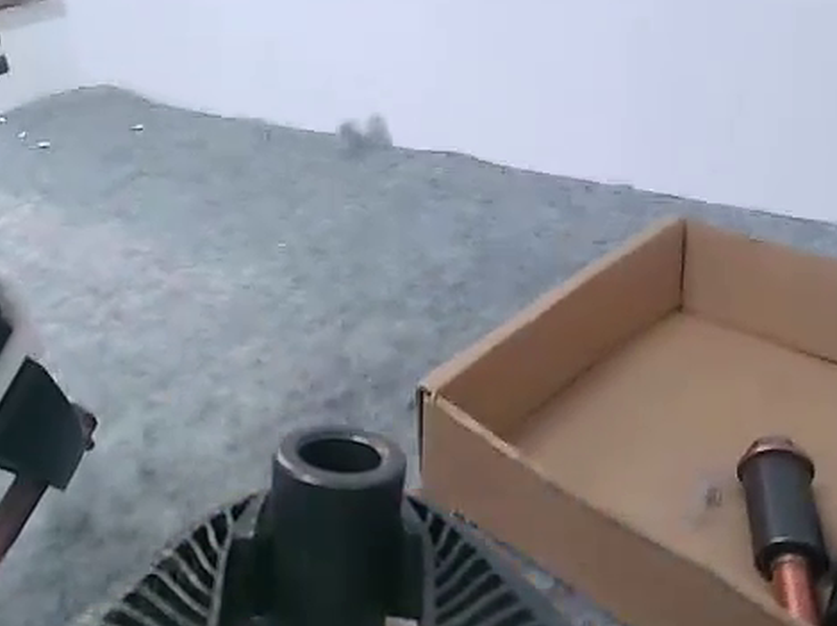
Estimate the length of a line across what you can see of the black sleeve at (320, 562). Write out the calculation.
Real span ≈ 1.9 cm
Edges: (267, 561), (401, 564)
Span in pixels = √((401 − 267)² + (564 − 561)²) = 134 px
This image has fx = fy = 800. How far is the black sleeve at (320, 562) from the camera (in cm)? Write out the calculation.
Depth = focal length × real span / span in pixels = 800 × 1.9 / 134 = 11.3 cm
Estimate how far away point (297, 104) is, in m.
0.567
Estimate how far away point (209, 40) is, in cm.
58.1
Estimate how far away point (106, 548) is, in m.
0.242
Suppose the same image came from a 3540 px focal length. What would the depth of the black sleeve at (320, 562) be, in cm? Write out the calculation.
Depth = focal length × real span / span in pixels = 3540 × 1.9 / 134 = 50.2 cm
